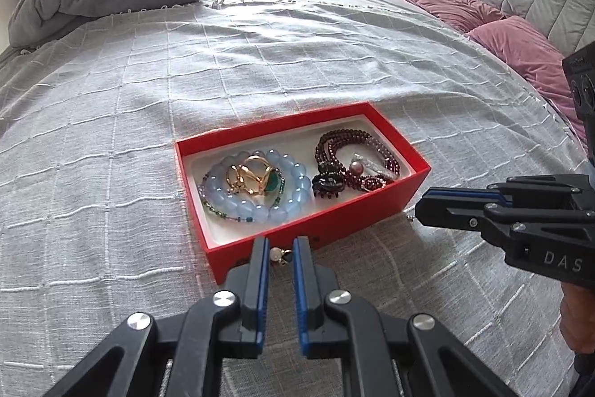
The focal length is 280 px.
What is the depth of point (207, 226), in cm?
16.4
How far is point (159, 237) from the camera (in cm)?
19.8
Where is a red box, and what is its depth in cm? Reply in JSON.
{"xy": [332, 220], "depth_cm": 17.5}
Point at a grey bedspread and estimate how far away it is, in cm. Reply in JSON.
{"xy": [61, 220], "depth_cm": 19.4}
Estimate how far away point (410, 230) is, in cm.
22.2
